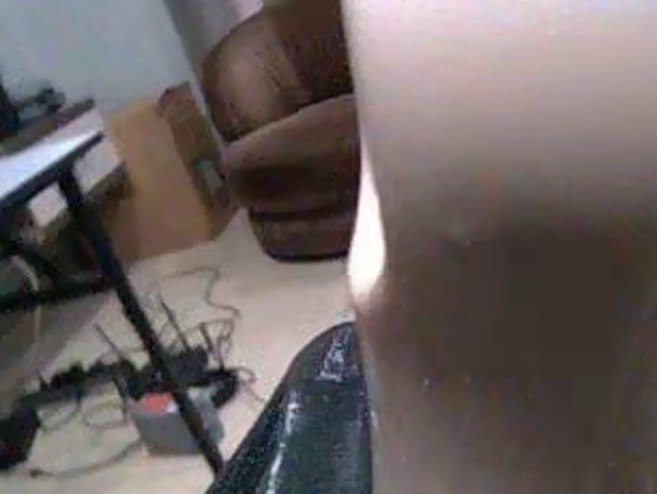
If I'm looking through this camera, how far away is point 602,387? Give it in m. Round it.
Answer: 0.06 meters
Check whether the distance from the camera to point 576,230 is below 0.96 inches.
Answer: no
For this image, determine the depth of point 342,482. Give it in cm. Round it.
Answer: 6 centimeters
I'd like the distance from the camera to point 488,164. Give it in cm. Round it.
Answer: 6 centimeters
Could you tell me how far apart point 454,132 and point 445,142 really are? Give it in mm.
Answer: 1 millimeter
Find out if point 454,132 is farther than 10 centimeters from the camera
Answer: no
